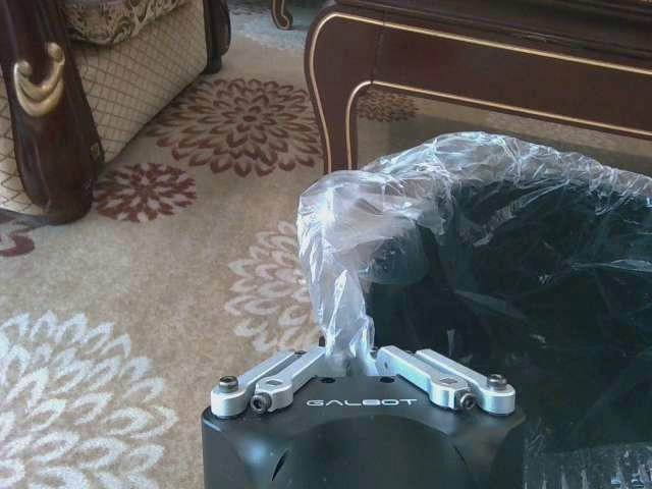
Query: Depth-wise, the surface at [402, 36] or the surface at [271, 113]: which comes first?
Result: the surface at [402, 36]
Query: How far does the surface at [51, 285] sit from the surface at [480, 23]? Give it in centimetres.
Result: about 81.4 centimetres
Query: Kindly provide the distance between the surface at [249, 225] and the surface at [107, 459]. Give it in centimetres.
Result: about 48.6 centimetres
